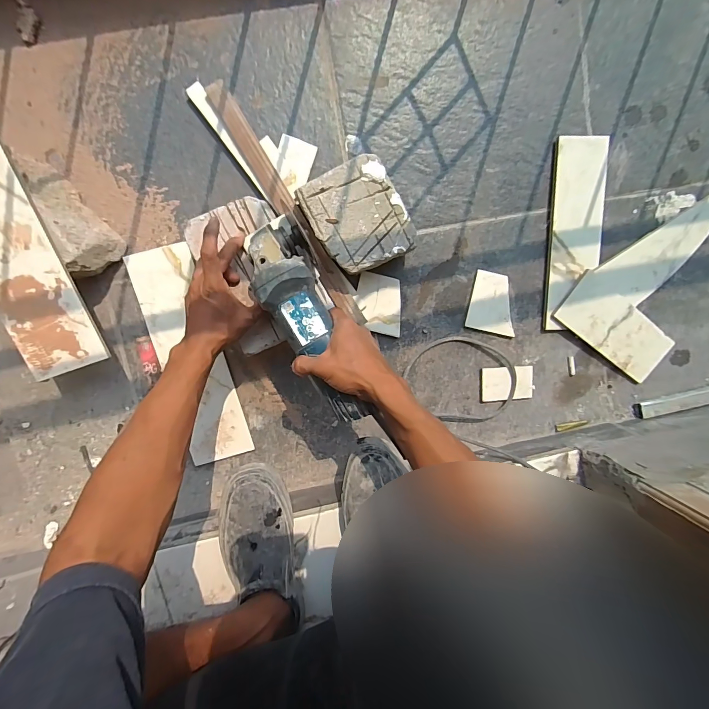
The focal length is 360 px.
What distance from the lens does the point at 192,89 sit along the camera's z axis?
0.498 meters

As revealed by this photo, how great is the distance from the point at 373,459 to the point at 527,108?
591mm

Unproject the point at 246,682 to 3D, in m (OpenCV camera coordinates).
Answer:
(-0.107, 0.324, 0.353)

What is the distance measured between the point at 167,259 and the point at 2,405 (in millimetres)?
343

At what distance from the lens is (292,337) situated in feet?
1.407

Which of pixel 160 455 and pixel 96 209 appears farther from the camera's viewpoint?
pixel 96 209

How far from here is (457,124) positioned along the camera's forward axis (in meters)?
0.552

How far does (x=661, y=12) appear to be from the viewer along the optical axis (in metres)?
0.559

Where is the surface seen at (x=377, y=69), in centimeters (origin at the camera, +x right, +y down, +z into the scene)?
(3.4, -42.4, 53.0)

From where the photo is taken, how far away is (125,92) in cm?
50.2

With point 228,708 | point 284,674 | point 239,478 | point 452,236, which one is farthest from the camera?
point 452,236

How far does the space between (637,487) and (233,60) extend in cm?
81.1

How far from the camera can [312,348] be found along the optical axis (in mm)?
422

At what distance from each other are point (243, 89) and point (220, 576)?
721 millimetres

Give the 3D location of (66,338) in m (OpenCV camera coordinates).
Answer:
(-0.379, -0.022, 0.470)

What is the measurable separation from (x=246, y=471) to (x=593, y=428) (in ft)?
1.896

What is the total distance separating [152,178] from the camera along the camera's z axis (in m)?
0.521

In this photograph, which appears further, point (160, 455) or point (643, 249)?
point (643, 249)

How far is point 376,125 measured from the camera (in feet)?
1.778

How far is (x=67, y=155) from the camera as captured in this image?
504 millimetres

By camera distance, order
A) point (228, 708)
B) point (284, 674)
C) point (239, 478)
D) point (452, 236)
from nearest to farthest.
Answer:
point (228, 708) → point (284, 674) → point (239, 478) → point (452, 236)

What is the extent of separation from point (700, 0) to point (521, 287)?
0.519m
